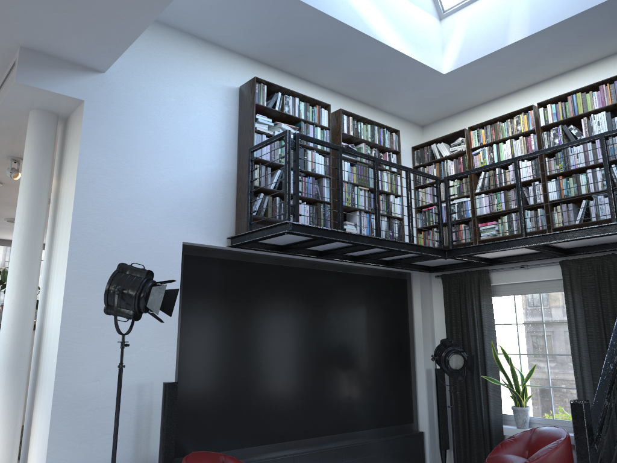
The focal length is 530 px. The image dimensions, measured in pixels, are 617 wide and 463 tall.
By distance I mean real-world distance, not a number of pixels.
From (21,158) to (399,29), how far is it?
4374mm

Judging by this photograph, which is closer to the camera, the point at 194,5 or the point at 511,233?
the point at 194,5

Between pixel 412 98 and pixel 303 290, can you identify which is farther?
pixel 412 98

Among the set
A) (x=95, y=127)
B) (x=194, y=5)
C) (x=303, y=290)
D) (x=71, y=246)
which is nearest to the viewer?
(x=71, y=246)

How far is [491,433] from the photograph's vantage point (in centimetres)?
606

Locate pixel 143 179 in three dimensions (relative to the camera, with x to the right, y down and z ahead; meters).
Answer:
(-1.47, -0.27, 4.73)

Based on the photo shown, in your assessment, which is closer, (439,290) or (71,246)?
(71,246)

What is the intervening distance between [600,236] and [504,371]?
6.74 ft

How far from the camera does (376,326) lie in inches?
254

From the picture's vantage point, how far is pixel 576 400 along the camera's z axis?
1583 millimetres

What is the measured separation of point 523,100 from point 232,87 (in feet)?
11.6

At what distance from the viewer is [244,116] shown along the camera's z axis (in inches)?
214

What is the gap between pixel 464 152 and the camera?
22.1 feet

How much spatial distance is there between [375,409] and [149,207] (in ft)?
11.5

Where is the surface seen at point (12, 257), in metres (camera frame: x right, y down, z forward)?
(-2.43, 0.39, 4.38)

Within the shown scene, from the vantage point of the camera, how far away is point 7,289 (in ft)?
14.2

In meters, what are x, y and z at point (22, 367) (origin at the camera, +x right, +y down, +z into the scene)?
(-2.26, 1.24, 4.23)

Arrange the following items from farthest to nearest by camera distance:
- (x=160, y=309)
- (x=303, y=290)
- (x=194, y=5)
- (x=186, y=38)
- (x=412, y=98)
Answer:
(x=412, y=98)
(x=303, y=290)
(x=186, y=38)
(x=194, y=5)
(x=160, y=309)

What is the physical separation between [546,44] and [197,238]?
406cm

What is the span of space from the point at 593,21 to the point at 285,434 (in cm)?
504

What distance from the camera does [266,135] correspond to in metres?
5.42

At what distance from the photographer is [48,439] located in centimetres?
388

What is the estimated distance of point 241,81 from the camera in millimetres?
5658
